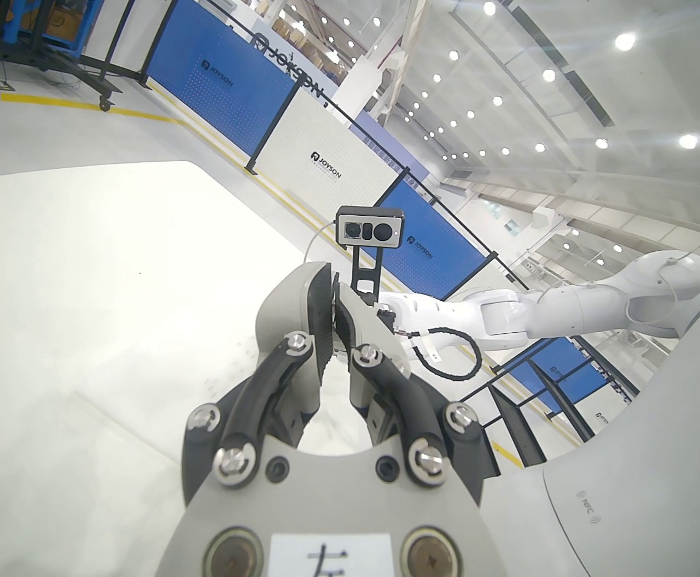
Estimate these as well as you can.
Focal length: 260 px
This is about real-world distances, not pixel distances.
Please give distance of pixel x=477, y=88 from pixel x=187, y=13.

14.9 ft

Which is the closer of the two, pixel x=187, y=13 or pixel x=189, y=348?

pixel x=189, y=348

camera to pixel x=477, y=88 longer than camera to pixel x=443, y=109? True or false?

false

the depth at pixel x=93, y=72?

6.7 ft

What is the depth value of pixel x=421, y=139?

19.0 ft

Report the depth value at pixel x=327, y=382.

1.4 ft

